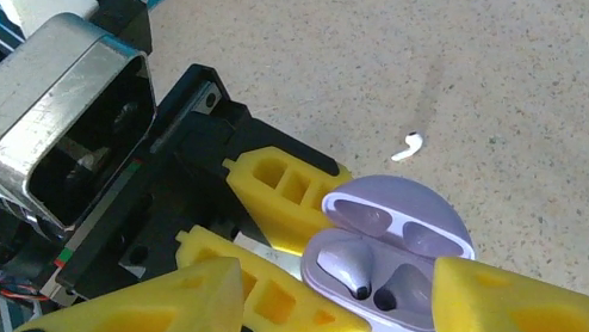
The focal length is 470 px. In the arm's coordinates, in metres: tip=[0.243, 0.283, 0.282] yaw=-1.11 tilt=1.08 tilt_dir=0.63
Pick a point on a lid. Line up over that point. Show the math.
Lid: at (388, 208)
Where the gripper would land: (397, 325)
Offset right in the picture ≈ 0.003 m
Offset up in the picture ≈ 0.030 m
Picture right, in the arm's axes = (cos(yaw), sin(yaw)) = (cos(-1.11), sin(-1.11)) = (0.445, -0.896)
Picture up, in the arm's axes = (-sin(yaw), cos(yaw)) = (0.896, 0.445)
Move = offset right × picture right + offset up × picture up = 0.003 × (0.445, -0.896) + 0.030 × (0.896, 0.445) = (0.028, 0.011) m
Goal = tip + move = (0.243, 0.283) + (0.028, 0.011) = (0.271, 0.294) m
Length of the move = √(0.028² + 0.011²) = 0.030 m
Lined up already (within 0.02 m)? 0.030 ≥ 0.02, so no
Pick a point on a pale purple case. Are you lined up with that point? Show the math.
Pale purple case: at (411, 227)
Where the gripper would land: (397, 325)
Offset right in the picture ≈ 0.008 m
Offset up in the picture ≈ 0.026 m
Picture right, in the arm's axes = (cos(yaw), sin(yaw)) = (cos(-1.11), sin(-1.11)) = (0.445, -0.896)
Picture up, in the arm's axes = (-sin(yaw), cos(yaw)) = (0.896, 0.445)
Move = offset right × picture right + offset up × picture up = 0.008 × (0.445, -0.896) + 0.026 × (0.896, 0.445) = (0.027, 0.004) m
Goal = tip + move = (0.243, 0.283) + (0.027, 0.004) = (0.270, 0.287) m
Length of the move = √(0.027² + 0.004²) = 0.027 m
Lined up (within 0.02 m)? 0.027 ≥ 0.02, so no
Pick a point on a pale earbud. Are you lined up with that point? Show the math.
Pale earbud: at (345, 259)
Where the gripper would land: (397, 325)
Offset right in the picture ≈ -0.013 m
Offset up in the picture ≈ 0.017 m
Picture right, in the arm's axes = (cos(yaw), sin(yaw)) = (cos(-1.11), sin(-1.11)) = (0.445, -0.896)
Picture up, in the arm's axes = (-sin(yaw), cos(yaw)) = (0.896, 0.445)
Move = offset right × picture right + offset up × picture up = -0.013 × (0.445, -0.896) + 0.017 × (0.896, 0.445) = (0.009, 0.019) m
Goal = tip + move = (0.243, 0.283) + (0.009, 0.019) = (0.252, 0.302) m
Length of the move = √(0.009² + 0.019²) = 0.021 m
Lined up (within 0.02 m)? 0.021 ≥ 0.02, so no
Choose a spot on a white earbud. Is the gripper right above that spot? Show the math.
White earbud: at (414, 140)
Where the gripper would land: (397, 325)
Offset right in the picture ≈ -0.012 m (measured in the arm's xy plane; from this camera angle, the point appears right of the landing spot)
Offset up in the picture ≈ 0.171 m
Picture right, in the arm's axes = (cos(yaw), sin(yaw)) = (cos(-1.11), sin(-1.11)) = (0.445, -0.896)
Picture up, in the arm's axes = (-sin(yaw), cos(yaw)) = (0.896, 0.445)
Move = offset right × picture right + offset up × picture up = -0.012 × (0.445, -0.896) + 0.171 × (0.896, 0.445) = (0.148, 0.087) m
Goal = tip + move = (0.243, 0.283) + (0.148, 0.087) = (0.391, 0.370) m
Length of the move = √(0.148² + 0.087²) = 0.172 m
Lined up (within 0.02 m)? 0.172 ≥ 0.02, so no
